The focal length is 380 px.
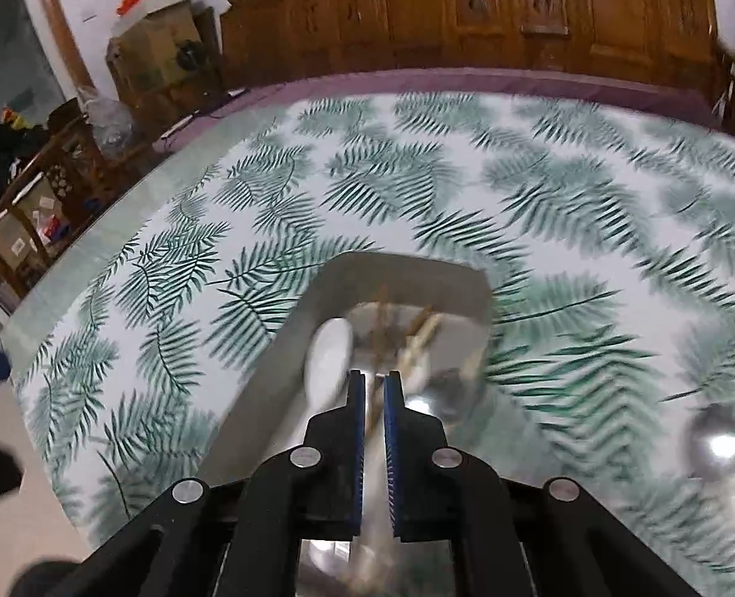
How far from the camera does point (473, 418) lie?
0.220 m

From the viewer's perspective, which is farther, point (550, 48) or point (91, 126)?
point (91, 126)

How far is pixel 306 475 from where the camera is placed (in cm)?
7.4

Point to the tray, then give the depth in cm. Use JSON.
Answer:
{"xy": [277, 405], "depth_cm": 23.9}

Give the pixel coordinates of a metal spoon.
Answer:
(723, 448)

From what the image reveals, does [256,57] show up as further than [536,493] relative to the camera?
Yes

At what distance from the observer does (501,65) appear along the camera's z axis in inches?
39.74

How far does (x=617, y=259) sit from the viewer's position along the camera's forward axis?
27.1cm

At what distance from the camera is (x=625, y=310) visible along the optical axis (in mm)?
238

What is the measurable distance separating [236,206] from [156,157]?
126.4 centimetres

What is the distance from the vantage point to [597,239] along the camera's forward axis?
29.2 cm

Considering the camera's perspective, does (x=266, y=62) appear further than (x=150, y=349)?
Yes

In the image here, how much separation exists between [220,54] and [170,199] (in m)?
1.540

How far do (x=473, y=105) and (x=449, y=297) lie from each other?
444 mm

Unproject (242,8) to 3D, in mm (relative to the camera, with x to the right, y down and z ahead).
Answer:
(-612, -1397, 1349)

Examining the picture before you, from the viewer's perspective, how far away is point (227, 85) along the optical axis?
167.7cm

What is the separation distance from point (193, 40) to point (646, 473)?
7.163ft

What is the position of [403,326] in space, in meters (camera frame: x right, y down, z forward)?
(0.026, 0.020, 0.273)

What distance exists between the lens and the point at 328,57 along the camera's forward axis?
4.344 feet
